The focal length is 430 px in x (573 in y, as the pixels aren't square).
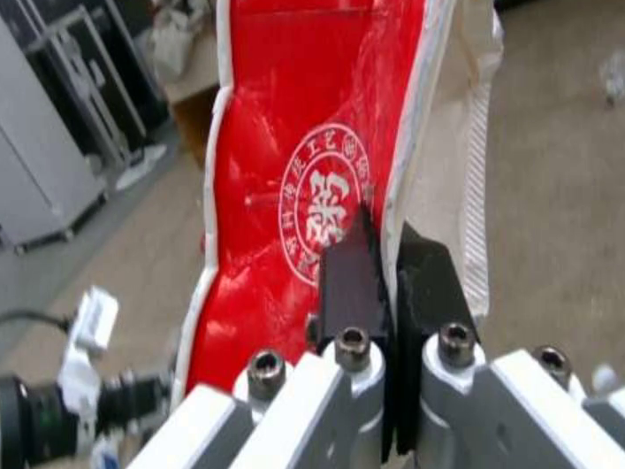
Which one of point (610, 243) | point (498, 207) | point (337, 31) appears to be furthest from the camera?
point (498, 207)

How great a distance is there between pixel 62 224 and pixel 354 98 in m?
2.63

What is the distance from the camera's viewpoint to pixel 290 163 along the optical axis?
142 mm

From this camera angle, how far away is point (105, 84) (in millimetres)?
2843

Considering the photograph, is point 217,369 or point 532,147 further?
point 532,147

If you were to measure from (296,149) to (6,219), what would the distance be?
2.97 metres

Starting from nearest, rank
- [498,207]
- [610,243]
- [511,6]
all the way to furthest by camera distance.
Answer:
[610,243] → [498,207] → [511,6]

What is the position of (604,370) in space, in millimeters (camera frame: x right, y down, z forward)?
(438, 153, 617)

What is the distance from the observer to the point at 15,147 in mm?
2246

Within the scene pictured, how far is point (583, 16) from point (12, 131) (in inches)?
101.47

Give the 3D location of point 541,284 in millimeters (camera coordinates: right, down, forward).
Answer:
(433, 71, 787)

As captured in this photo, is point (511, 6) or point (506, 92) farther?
point (511, 6)

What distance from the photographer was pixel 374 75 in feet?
0.42

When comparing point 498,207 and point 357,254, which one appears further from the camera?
point 498,207

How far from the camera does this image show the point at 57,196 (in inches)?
93.68

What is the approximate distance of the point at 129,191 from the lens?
2586mm

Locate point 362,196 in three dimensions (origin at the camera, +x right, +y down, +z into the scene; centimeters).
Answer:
(1.5, -0.8, 12.7)

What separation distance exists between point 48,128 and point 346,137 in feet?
8.87

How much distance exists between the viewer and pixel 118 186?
2.67m

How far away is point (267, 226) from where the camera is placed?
0.473ft

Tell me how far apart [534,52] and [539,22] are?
0.20m

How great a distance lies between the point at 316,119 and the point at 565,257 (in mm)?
823

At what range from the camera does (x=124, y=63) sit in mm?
3038
